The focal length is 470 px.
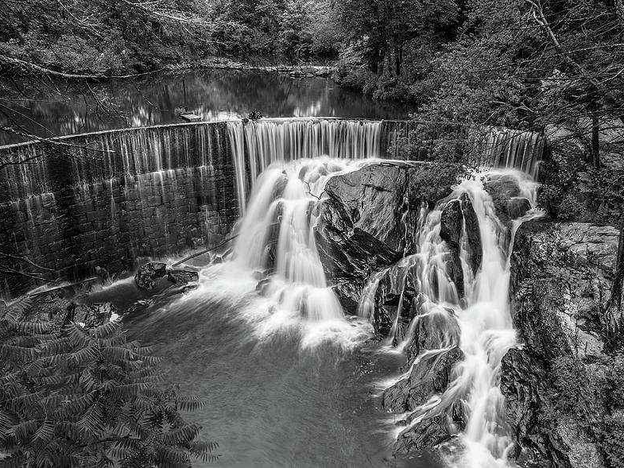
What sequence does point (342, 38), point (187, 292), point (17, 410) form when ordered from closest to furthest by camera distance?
point (17, 410) < point (187, 292) < point (342, 38)

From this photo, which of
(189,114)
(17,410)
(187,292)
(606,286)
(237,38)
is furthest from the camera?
(189,114)

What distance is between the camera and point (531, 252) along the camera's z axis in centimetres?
1117

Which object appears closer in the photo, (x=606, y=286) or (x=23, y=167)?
(x=606, y=286)

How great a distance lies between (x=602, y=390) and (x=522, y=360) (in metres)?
1.87

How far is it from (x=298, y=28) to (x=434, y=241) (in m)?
33.9

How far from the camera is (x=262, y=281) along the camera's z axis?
49.7 feet

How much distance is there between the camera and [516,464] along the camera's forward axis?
890 cm

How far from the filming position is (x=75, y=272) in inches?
583

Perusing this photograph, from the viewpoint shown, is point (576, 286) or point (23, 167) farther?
point (23, 167)

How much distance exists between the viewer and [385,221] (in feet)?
45.9

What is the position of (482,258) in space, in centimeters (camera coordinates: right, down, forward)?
(466, 67, 1269)

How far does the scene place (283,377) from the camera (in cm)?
1139

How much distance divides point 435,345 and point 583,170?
592 centimetres

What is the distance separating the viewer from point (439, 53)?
19528 mm

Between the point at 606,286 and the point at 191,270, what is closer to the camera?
the point at 606,286

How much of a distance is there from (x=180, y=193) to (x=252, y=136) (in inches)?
129

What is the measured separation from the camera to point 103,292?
15.0 m

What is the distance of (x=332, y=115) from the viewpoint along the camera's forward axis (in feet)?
75.9

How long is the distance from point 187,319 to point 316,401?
495 cm

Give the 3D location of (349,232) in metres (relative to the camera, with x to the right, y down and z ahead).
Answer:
(1.14, -0.05, 14.19)

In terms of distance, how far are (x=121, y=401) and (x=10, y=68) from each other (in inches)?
119

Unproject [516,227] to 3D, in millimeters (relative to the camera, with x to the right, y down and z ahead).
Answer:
(5484, -171, 12488)
